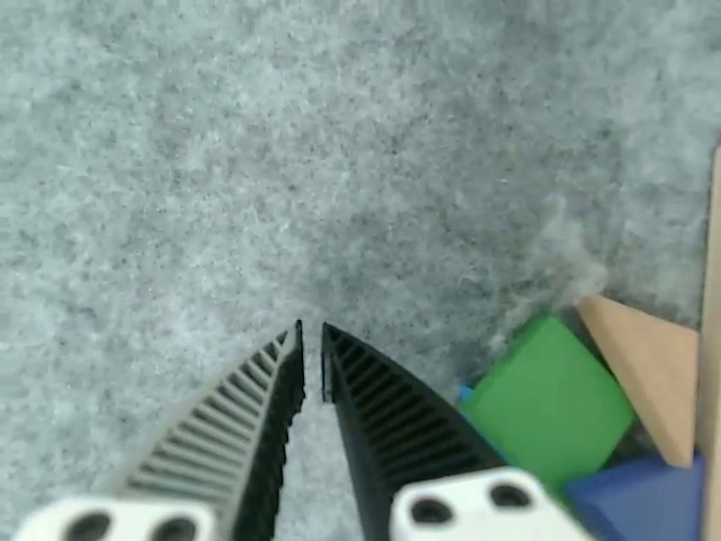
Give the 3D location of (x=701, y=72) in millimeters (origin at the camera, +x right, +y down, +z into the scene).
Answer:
(91, -50, 132)

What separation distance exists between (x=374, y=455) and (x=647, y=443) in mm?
84

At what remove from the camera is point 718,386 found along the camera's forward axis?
134 mm

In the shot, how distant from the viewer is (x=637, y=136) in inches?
5.19

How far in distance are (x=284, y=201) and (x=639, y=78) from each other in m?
0.096

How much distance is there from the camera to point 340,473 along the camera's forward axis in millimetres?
135

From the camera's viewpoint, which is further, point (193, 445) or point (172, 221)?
point (172, 221)

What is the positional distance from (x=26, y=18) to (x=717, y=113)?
17.7 cm

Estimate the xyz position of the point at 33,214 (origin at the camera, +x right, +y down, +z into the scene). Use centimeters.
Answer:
(-7.9, -1.3, 12.9)

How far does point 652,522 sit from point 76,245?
153 mm

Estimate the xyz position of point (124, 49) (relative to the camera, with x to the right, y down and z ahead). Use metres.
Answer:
(-0.056, -0.054, 0.129)

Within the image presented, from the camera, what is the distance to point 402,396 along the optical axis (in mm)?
101

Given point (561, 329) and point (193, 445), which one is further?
point (561, 329)

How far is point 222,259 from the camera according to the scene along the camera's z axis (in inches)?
5.19

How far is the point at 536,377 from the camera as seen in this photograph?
123 mm

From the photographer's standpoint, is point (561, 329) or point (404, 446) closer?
point (404, 446)

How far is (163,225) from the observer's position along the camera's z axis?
131 millimetres

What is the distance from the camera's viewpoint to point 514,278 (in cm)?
13.3

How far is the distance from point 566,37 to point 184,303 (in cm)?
11.8

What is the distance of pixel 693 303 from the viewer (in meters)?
0.135
